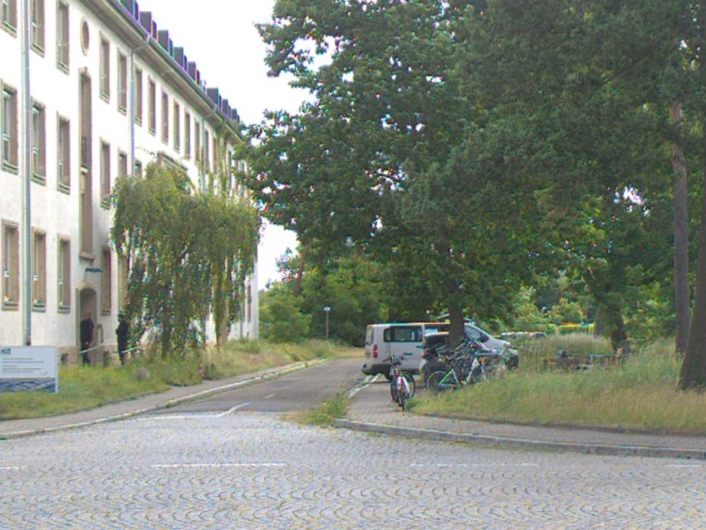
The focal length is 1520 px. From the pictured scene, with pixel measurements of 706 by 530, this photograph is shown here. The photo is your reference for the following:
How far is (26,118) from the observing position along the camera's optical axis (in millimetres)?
42980

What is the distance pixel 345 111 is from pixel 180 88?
2966 centimetres

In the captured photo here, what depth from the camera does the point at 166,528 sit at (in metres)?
12.0

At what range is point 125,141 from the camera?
56.7 meters

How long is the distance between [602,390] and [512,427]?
5.61 meters

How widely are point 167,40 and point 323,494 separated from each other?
58.0m

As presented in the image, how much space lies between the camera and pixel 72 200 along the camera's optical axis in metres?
48.4

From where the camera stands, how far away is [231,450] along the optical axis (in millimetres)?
20072

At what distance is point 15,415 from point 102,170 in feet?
82.0

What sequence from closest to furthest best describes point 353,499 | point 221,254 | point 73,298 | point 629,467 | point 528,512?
point 528,512 → point 353,499 → point 629,467 → point 73,298 → point 221,254

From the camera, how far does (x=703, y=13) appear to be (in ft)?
91.0

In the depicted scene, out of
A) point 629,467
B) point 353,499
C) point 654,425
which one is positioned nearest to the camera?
point 353,499

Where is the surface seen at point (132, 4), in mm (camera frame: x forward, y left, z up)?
(62096, 8727, 9863)

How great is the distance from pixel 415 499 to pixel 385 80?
87.8ft

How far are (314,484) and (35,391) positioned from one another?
18.4 m

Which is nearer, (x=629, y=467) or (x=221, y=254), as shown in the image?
(x=629, y=467)

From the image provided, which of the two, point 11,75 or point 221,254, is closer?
point 11,75

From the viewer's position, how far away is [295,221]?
40605 millimetres

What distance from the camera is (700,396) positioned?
1060 inches

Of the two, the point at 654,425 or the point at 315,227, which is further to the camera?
the point at 315,227

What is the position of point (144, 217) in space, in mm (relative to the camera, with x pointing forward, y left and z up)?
(51368, 6869, 1469)

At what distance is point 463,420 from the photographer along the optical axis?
2494cm

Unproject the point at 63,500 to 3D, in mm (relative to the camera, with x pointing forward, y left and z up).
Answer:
(13975, 2608, -2029)
